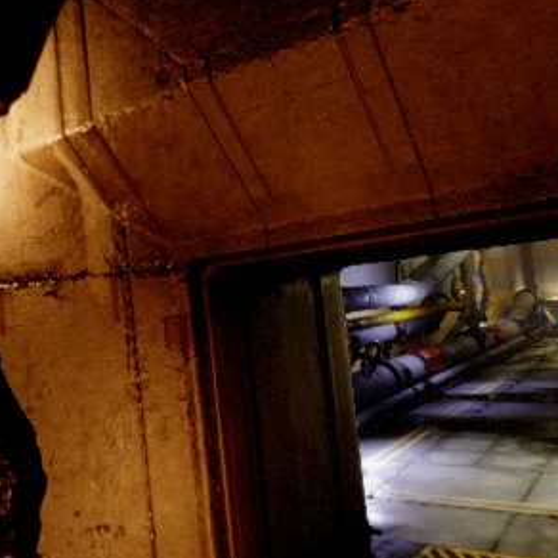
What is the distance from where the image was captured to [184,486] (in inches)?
134

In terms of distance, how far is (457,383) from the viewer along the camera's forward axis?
14.7 m

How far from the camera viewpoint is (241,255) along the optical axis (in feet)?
11.0

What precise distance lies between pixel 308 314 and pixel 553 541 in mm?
2951

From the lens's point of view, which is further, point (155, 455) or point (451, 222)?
point (155, 455)

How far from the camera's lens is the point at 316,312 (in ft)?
15.6

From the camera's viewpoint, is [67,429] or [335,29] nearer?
[335,29]

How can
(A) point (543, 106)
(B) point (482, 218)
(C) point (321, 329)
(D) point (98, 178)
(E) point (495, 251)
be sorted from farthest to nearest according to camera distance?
(E) point (495, 251)
(C) point (321, 329)
(D) point (98, 178)
(B) point (482, 218)
(A) point (543, 106)

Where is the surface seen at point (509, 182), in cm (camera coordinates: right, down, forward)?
(91, -39, 258)

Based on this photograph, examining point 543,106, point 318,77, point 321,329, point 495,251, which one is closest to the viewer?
point 543,106

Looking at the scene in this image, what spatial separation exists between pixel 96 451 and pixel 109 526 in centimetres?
41

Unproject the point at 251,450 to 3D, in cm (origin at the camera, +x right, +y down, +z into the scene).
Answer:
(-18, 103, 370)

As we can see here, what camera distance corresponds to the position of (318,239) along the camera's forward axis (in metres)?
3.08

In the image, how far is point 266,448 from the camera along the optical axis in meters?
3.94

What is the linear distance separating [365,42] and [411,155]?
52 cm

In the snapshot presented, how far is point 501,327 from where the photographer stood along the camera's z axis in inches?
869

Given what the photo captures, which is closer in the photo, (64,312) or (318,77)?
(318,77)

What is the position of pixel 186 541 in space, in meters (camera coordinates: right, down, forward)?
(-0.53, 1.46, 3.40)

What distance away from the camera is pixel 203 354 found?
11.4 feet

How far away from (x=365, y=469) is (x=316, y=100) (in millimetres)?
6442

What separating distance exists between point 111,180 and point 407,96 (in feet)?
5.40

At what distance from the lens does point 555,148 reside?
7.99ft

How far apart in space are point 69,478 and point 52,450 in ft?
0.61
